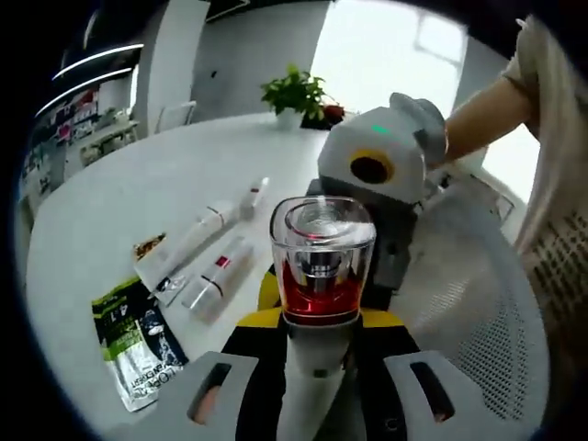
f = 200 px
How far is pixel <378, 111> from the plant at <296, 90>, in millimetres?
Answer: Roughly 959 mm.
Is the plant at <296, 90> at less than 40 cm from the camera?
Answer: No.
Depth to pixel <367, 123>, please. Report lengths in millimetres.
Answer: Roughly 95 mm.
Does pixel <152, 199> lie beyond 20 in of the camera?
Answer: No.
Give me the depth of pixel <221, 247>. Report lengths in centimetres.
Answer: Roughly 25.8 cm.
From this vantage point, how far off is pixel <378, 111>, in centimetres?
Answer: Roughly 10.2 cm.
